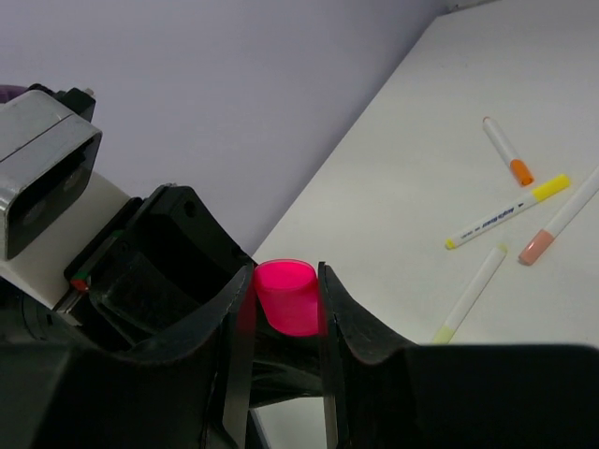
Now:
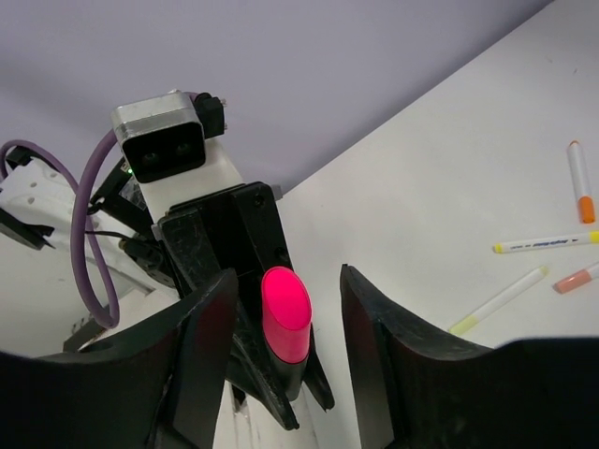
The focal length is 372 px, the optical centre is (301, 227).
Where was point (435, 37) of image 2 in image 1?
[336, 82]
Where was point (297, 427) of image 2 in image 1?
moved
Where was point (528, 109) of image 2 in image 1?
[436, 109]
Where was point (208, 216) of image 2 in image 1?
moved
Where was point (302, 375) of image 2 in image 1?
moved
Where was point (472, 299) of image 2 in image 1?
[440, 308]
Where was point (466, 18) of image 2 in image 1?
[357, 58]
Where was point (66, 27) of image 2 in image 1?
out of view
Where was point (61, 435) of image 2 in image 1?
on the gripper
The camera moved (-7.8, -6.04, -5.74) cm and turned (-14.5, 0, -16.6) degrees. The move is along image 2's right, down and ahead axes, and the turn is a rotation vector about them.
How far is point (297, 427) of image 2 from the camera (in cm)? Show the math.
In image 1: it moved, so can't triangulate
Depth by eye ≈ 17.2 cm
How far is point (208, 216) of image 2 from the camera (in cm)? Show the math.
In image 1: it moved, so can't triangulate
Depth by eye ≈ 20.9 cm
